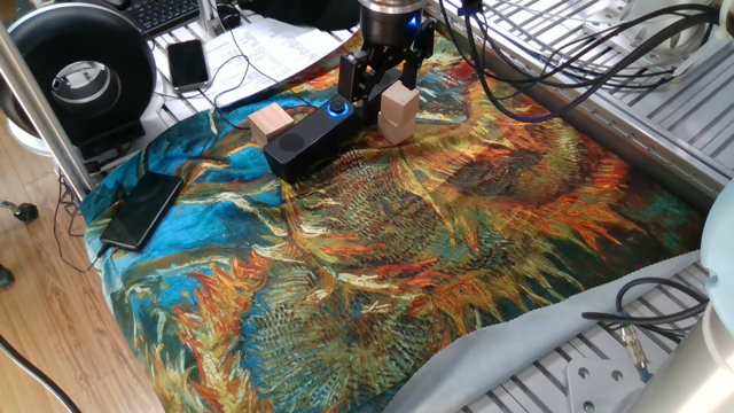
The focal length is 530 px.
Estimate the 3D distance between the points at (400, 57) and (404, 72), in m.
0.06
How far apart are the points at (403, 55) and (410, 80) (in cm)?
6.5
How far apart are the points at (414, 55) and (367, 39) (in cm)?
8.6
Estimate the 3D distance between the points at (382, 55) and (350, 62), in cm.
4.8
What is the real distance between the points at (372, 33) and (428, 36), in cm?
10.6
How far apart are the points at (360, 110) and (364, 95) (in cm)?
3.0
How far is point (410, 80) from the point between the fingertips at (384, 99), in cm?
4.5
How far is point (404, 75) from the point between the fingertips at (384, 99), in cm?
4.7
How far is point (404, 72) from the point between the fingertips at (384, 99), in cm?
4.8
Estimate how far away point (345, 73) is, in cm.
65.3
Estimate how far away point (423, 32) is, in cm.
69.5
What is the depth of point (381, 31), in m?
0.62
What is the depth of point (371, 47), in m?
0.64
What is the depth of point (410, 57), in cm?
69.3
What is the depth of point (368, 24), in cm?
62.2
